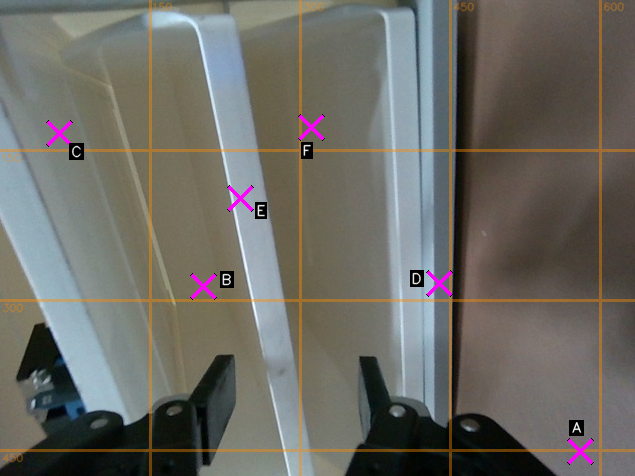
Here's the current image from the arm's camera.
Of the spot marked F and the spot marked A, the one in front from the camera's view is the spot marked A.
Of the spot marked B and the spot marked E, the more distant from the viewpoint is the spot marked B.
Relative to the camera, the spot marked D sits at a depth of 18 centimeters.
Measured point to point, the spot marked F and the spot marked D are 11 centimeters apart.
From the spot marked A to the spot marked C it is 23 centimeters.
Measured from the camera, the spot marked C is 15 centimeters away.
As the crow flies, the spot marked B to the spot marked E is 37 centimeters.
